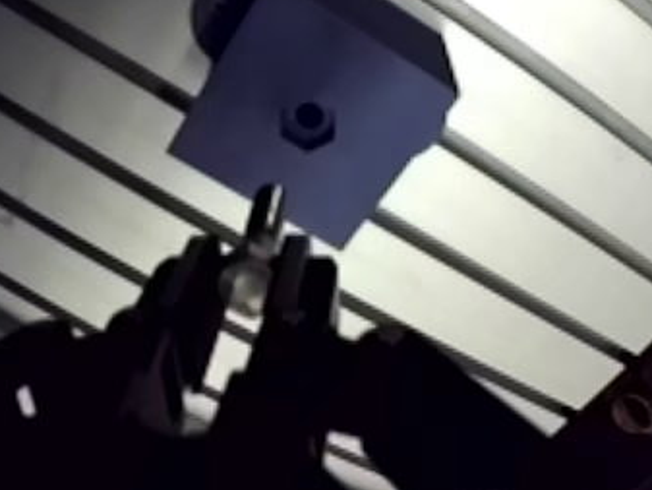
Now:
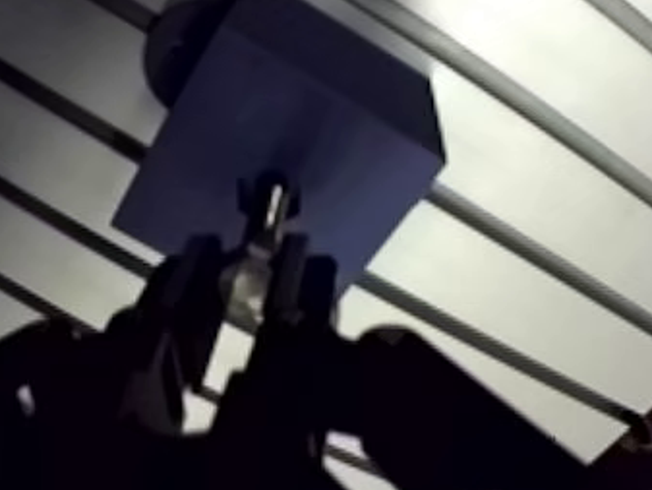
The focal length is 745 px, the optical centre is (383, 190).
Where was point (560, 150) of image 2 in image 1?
[557, 100]
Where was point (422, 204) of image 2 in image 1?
[432, 146]
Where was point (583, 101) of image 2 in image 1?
[577, 57]
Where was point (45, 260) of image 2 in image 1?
[89, 203]
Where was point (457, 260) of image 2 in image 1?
[466, 201]
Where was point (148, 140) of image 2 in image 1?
[194, 91]
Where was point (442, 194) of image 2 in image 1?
[452, 140]
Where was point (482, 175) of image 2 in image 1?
[487, 121]
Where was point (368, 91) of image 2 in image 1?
[392, 38]
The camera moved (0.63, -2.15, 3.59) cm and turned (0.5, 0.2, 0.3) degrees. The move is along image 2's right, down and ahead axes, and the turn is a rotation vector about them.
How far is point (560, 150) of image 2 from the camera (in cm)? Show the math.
Same point in image 1: (557, 100)
Lens distortion: small
Corrected for the turn = (557, 100) rotated by (-0.5, -0.2, -0.3) degrees = (554, 106)
Disparity in y = 106 - 150 = -44 px
Pixels from centre = 106 - 190 = -84 px
Depth = (focal length × move down - pixels from centre × move ahead) / disparity = (745 × (-2.15) - (-84) × 3.59) / (-44) = (-1601.75 - (-301.56)) / (-44) = -1300.19 / (-44) = 29.5 cm
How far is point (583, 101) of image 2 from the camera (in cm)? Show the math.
Same point in image 1: (577, 57)
Lens distortion: too large to triangulate
Depth ≈ 27.6 cm
